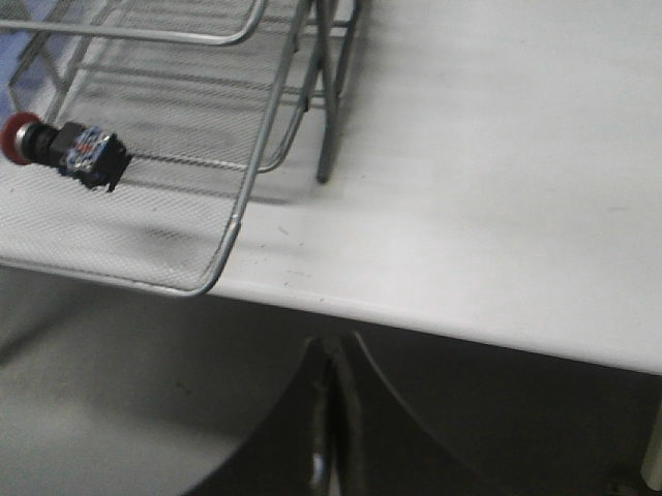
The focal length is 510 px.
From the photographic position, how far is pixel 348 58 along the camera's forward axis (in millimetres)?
511

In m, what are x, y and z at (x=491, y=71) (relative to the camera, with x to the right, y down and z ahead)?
(0.160, -0.160, 0.499)

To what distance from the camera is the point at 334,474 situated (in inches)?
3.41

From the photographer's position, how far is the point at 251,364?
1.143 metres

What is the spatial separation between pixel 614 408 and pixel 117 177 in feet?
3.407

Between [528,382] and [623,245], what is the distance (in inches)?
28.93

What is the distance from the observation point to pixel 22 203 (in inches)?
18.64

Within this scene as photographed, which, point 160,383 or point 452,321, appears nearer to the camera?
point 452,321

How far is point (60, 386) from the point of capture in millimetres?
1179

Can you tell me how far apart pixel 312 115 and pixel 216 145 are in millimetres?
96

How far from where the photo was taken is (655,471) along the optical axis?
0.853 metres

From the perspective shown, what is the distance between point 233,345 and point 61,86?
2.518 feet

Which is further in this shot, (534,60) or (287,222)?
(534,60)

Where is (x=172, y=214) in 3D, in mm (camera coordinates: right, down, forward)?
(-137, -19, 450)

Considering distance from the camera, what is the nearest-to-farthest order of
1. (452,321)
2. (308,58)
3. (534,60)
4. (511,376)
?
(452,321), (308,58), (534,60), (511,376)

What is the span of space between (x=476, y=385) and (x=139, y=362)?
752 mm

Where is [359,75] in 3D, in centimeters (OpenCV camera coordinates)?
(3.2, -16.0, 51.0)

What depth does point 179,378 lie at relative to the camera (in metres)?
1.151

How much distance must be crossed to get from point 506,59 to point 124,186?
38.6 cm

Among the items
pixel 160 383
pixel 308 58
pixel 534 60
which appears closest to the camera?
pixel 308 58

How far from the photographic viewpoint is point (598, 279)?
15.30 inches

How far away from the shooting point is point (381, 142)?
0.469 m

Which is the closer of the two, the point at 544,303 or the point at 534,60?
the point at 544,303
